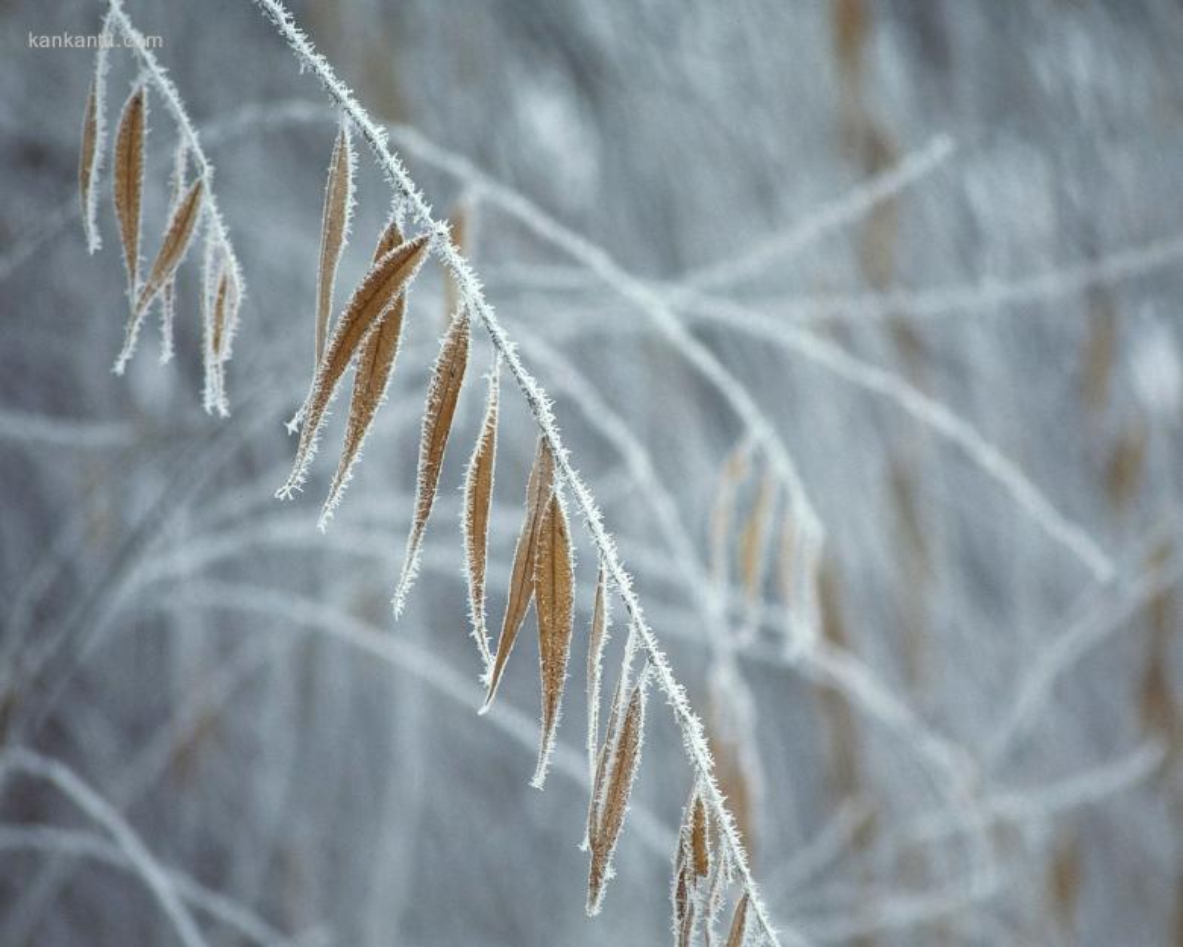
wondering how long the drooping leaf at pixel (481, 516) is

Looks like 2.6in.

